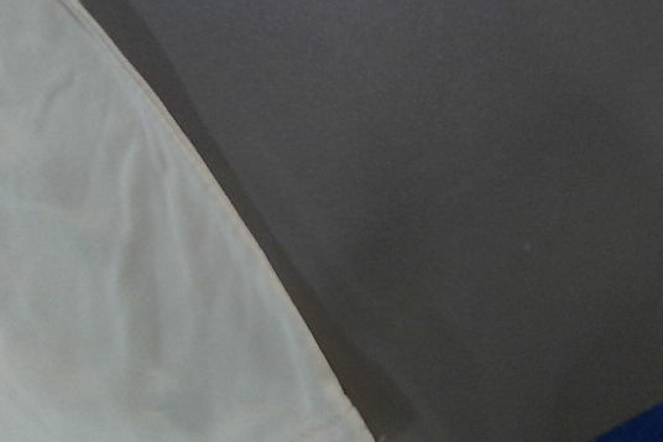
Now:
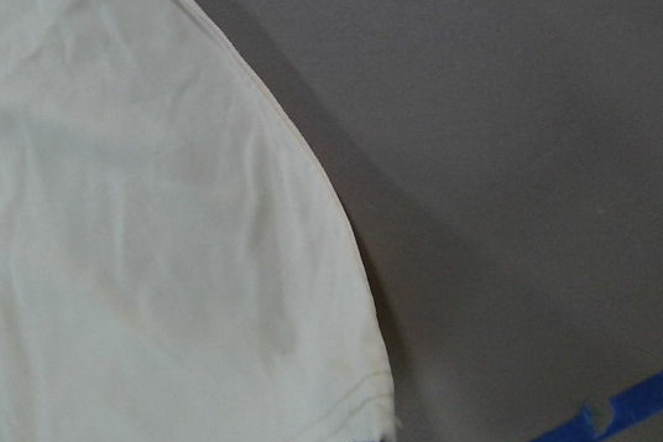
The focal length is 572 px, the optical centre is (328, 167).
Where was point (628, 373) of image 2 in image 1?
[558, 440]
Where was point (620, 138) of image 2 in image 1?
[549, 159]
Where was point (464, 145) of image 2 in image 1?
[373, 165]
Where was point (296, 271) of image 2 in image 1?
[176, 312]
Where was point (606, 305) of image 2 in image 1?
[533, 357]
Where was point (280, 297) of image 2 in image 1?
[156, 343]
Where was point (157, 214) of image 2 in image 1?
[18, 241]
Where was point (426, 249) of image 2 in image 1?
[327, 287]
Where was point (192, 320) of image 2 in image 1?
[53, 368]
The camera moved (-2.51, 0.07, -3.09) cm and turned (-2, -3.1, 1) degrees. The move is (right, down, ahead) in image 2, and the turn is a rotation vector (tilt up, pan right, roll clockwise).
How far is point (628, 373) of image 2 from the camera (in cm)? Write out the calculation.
In image 1: (558, 440)
Lens distortion: small
With the camera's turn undone = (558, 440) rotated by (2, 3.1, -1) degrees = (595, 418)
Parallax in y = 418 - 373 = 45 px
Pixels from centre = 418 - 167 = 251 px
Depth = (focal length * move down - pixels from centre * move ahead) / parallax = (572 * 0.07 - 251 * (-3.09)) / 45 = (40.04 - (-775.59)) / 45 = 815.63 / 45 = 18.1 cm
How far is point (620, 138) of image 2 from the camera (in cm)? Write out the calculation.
In image 1: (549, 159)
Lens distortion: small
With the camera's turn undone = (549, 159) rotated by (2, 3.1, -1) degrees = (585, 134)
Parallax in x = 585 - 620 = -35 px
Pixels from centre = 585 - 328 = 257 px
Depth = (focal length * move right - pixels from centre * move ahead) / parallax = (572 * (-2.51) - 257 * (-3.09)) / (-35) = (-1435.72 - (-794.13)) / (-35) = -641.59 / (-35) = 18.3 cm
